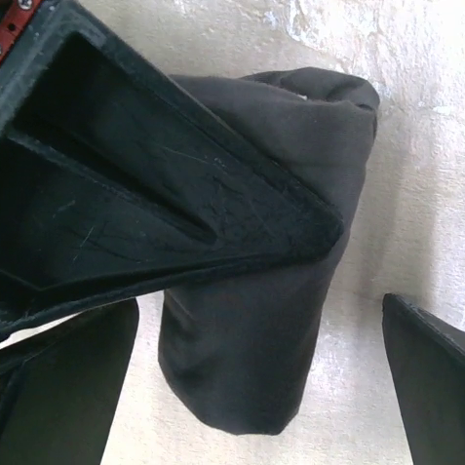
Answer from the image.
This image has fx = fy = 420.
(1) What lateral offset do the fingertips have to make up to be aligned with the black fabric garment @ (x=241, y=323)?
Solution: 3 millimeters left
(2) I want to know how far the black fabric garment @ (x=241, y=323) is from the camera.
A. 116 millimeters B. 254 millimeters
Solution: A. 116 millimeters
